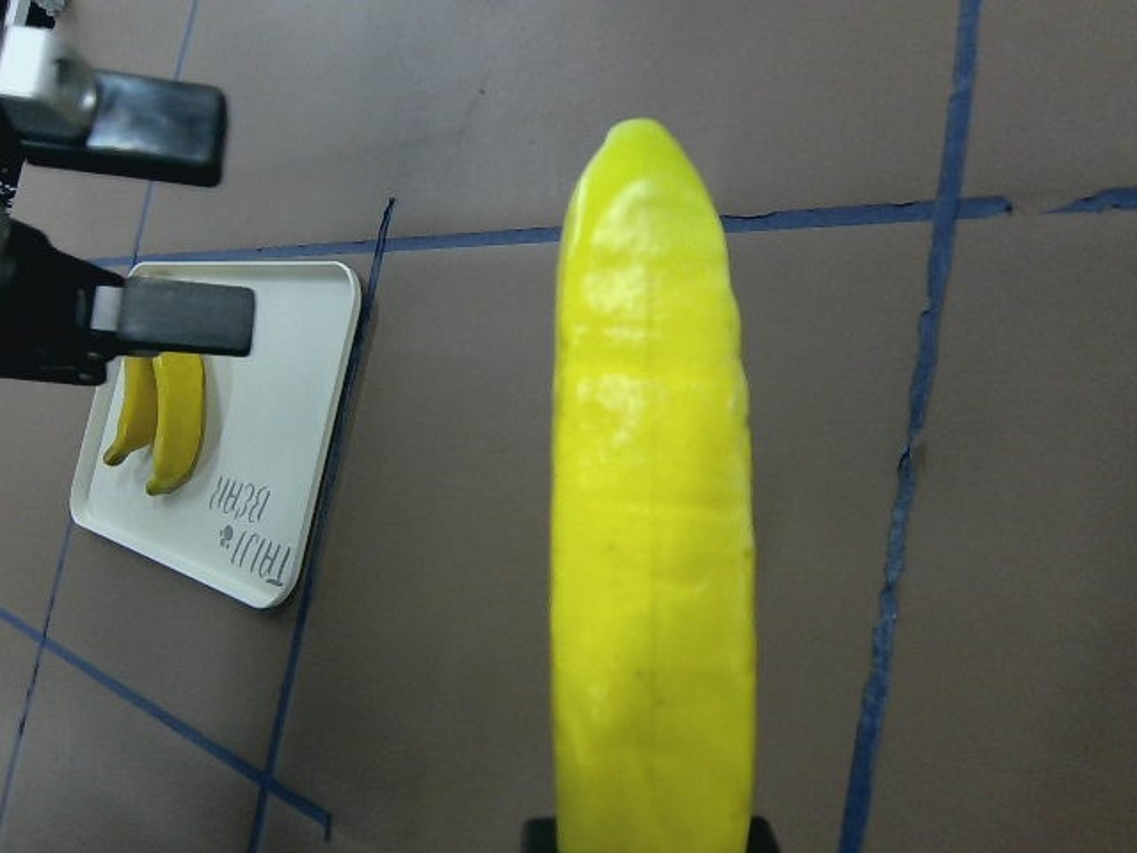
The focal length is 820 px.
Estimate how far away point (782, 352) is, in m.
0.41
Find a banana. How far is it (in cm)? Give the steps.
Pixel: (652, 528)
Edges: (553, 486), (750, 486)
Size in pixels = 750 − 553 = 197 px
Physical size ≈ 3.2 cm
Distance from the camera = focal length × physical size / size in pixels = 820 × 3.2 / 197 = 13.3 cm
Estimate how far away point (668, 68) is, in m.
0.49
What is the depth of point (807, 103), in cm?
42.9
